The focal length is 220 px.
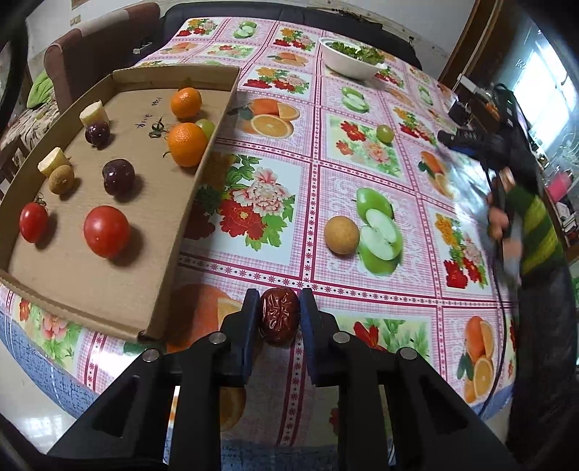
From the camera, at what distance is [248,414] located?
0.305 ft

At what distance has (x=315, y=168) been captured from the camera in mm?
199

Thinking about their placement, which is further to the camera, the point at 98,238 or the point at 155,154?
the point at 155,154

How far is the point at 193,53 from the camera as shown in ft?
0.999

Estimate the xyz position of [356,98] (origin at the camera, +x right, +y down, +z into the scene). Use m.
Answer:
(0.128, -0.226, 0.297)

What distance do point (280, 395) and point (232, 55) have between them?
48.9cm

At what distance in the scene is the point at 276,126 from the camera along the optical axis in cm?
22.0

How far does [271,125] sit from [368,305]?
19.8 cm

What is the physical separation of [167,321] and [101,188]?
125 mm

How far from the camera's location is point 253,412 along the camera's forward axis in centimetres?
9.4

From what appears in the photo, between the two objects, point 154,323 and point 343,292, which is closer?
point 154,323

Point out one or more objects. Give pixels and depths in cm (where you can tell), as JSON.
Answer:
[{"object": "brown chair", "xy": [97, 47]}, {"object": "tan round fruit", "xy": [341, 236], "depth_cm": 14.5}, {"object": "cardboard tray", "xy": [188, 202], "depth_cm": 11.4}, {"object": "wrinkled red date", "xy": [278, 319], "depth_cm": 10.7}, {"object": "green grape", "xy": [384, 133], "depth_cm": 23.7}]

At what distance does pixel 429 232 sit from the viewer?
18.8 cm

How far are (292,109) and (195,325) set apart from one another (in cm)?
25.4

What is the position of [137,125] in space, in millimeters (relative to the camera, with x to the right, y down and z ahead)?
(-152, -120, 182)

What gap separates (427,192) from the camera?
218 millimetres

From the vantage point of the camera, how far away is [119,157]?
0.521ft

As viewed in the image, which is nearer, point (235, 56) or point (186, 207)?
point (186, 207)
